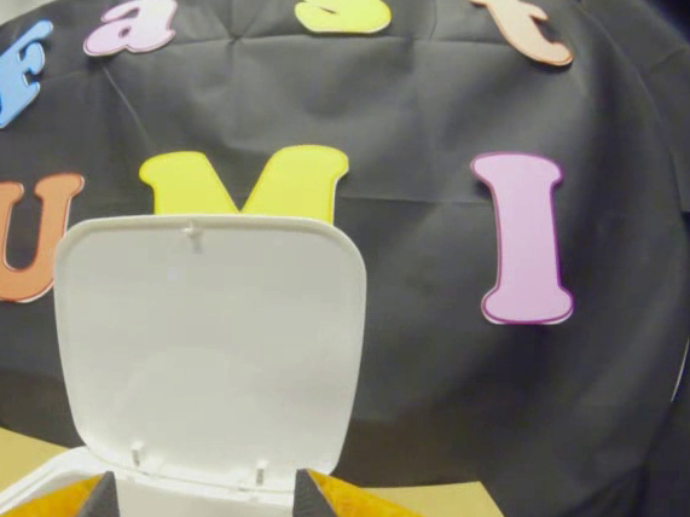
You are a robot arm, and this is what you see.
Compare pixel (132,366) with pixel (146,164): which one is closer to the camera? pixel (132,366)
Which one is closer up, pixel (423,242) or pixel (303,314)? pixel (303,314)
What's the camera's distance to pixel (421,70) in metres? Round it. 0.61 m
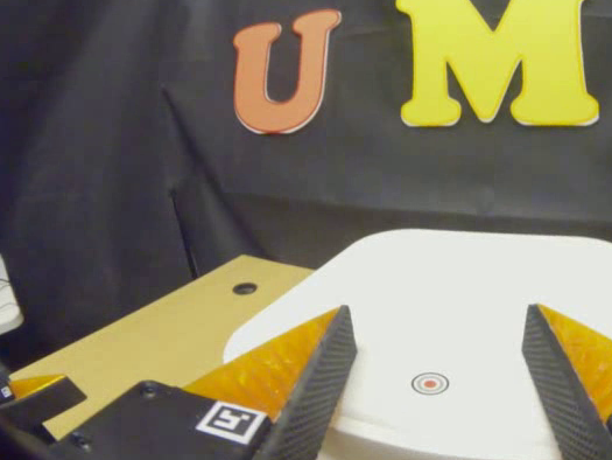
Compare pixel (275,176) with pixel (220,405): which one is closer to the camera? pixel (220,405)
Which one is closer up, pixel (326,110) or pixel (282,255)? pixel (326,110)
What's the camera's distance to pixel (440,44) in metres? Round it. 0.52 m
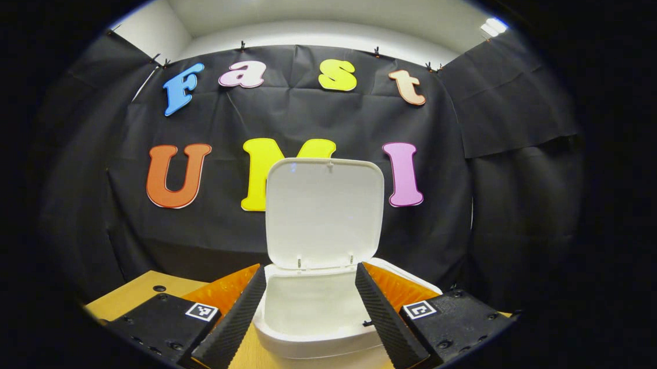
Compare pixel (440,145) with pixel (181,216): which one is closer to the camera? pixel (181,216)
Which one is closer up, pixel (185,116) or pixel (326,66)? pixel (185,116)
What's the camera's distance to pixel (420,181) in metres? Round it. 0.68 m
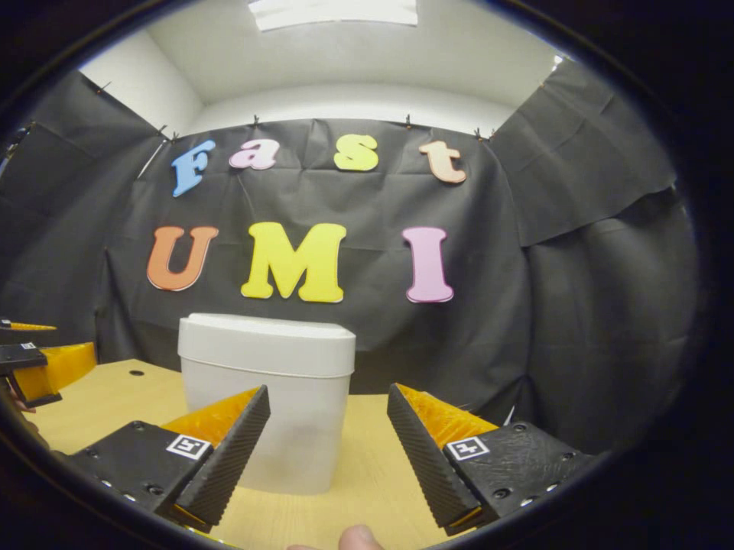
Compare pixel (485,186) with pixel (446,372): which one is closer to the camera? pixel (446,372)
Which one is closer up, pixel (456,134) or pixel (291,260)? pixel (291,260)
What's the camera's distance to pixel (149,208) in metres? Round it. 0.72 m
